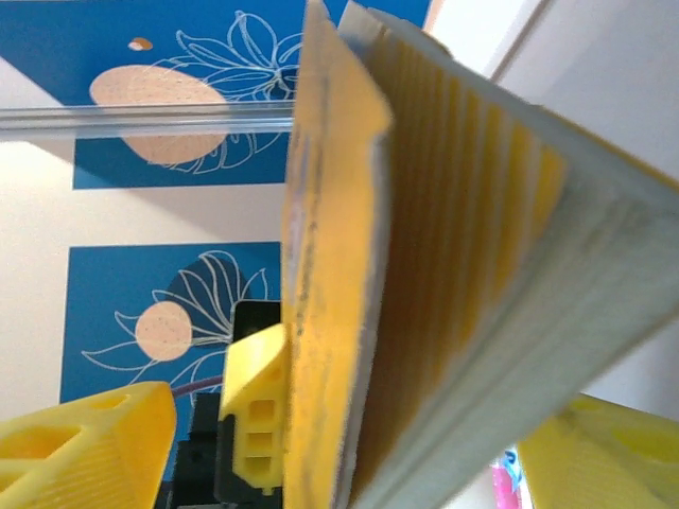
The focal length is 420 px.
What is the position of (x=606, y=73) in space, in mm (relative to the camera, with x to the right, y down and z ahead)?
(249, -167, 381)

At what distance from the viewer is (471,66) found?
641 mm

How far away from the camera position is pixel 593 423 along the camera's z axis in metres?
0.071

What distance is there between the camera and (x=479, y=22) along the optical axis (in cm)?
54.9

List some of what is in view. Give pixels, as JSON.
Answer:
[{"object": "book", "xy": [446, 265]}]

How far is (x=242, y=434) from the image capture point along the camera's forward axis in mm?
153

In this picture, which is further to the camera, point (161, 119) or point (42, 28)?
point (161, 119)

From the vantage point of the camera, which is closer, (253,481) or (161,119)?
(253,481)

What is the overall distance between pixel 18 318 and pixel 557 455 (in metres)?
0.860

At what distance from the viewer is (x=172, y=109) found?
0.736 m

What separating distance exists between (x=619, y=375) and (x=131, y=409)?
418mm

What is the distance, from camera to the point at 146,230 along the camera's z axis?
0.738 meters

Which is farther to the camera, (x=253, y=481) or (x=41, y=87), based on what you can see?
(x=41, y=87)

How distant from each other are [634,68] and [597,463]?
1.294ft

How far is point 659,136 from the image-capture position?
0.317 meters

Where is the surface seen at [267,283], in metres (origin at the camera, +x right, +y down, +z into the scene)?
(-0.122, 0.051, 0.730)

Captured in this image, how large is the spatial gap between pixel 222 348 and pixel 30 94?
0.530 meters

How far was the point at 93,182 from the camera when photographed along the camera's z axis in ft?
2.459
